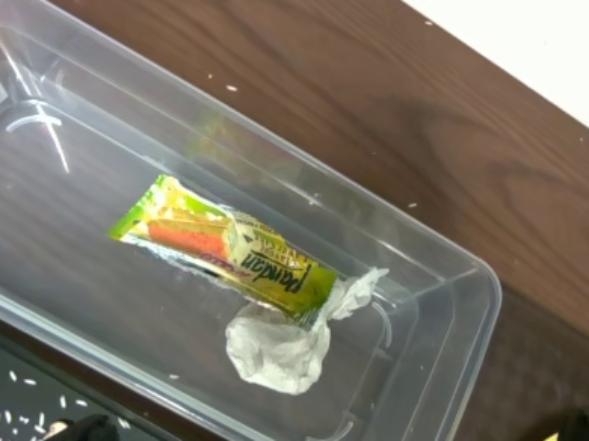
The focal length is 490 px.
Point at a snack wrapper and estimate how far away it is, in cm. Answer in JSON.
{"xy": [201, 234], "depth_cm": 30.1}
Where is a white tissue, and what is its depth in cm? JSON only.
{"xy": [278, 352], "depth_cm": 28.5}
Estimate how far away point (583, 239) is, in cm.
41.1
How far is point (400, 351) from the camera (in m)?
0.330
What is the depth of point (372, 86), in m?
0.399
